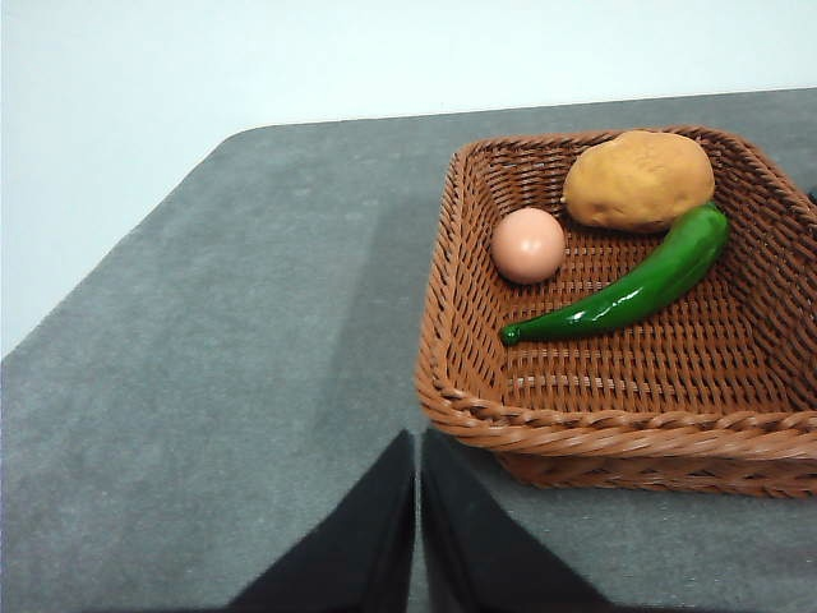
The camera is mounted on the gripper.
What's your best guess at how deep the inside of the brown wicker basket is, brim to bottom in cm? 5.3
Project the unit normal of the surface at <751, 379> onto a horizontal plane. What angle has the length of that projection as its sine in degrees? 2
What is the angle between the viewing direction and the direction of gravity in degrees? 56
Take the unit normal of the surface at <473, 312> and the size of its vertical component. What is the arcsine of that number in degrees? 23
